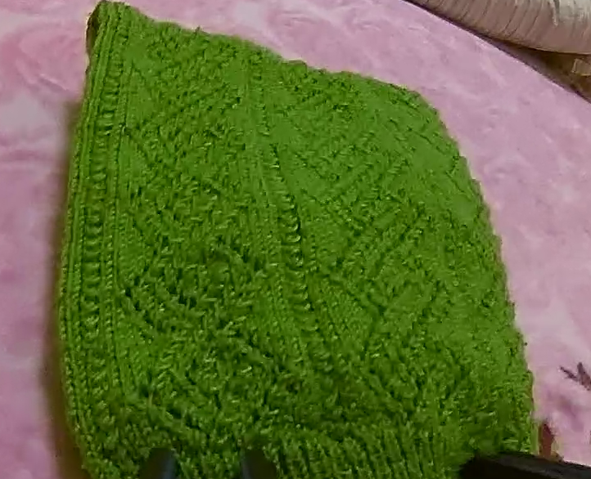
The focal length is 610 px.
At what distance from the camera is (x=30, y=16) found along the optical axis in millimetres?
384

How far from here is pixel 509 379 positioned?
20.8 centimetres

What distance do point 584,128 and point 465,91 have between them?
0.292m

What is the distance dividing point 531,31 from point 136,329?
0.923 m

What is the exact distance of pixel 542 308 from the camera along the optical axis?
0.379 meters

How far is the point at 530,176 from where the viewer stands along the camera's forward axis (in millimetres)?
563

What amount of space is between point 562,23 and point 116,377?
95.8cm

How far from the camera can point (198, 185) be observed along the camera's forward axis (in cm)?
22.2

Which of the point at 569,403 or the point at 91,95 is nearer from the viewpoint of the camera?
the point at 91,95

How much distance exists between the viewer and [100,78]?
247 millimetres

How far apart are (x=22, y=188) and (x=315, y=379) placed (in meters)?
0.154

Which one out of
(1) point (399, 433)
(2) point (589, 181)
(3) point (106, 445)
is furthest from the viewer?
(2) point (589, 181)

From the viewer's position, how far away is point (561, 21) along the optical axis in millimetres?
884

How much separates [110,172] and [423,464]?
14.6cm

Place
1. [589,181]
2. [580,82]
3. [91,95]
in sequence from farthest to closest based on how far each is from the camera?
1. [580,82]
2. [589,181]
3. [91,95]

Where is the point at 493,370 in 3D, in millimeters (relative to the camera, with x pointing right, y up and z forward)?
(70, -44, 205)

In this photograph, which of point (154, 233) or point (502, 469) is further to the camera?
point (154, 233)

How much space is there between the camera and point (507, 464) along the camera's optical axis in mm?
171

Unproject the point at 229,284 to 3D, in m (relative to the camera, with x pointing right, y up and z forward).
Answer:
(-0.021, -0.014, 0.192)

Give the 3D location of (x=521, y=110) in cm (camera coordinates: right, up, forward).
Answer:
(28.3, 16.5, 72.1)

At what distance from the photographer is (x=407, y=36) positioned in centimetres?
72.0

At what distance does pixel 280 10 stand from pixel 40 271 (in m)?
0.463

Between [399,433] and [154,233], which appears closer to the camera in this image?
[399,433]
